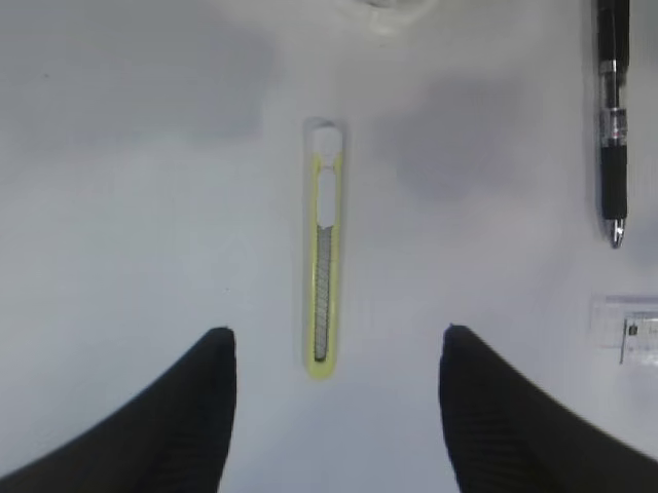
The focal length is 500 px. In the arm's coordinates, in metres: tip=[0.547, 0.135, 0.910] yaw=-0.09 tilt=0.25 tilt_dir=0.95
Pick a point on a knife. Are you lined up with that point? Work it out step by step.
Knife: pixel (324, 252)
Where the gripper would land: (301, 250)
Error right in the picture ~ 0.011 m
Error up in the picture ~ -0.001 m
Picture right, in the arm's axes = (cos(yaw), sin(yaw)) = (cos(-0.09), sin(-0.09)) = (0.996, -0.090)
Picture up, in the arm's axes = (-sin(yaw), cos(yaw)) = (0.090, 0.996)
Move = error right * picture right + error up * picture up = 0.011 * (0.996, -0.090) + (-0.001) * (0.090, 0.996) = (0.011, -0.002) m
Target = tip + move = (0.547, 0.135) + (0.011, -0.002) = (0.558, 0.133) m
Distance to move = sqrt(0.011**2 + (-0.002)**2) = 0.011 m
Lined up (within 0.02 m)? 0.011 < 0.02, so yes
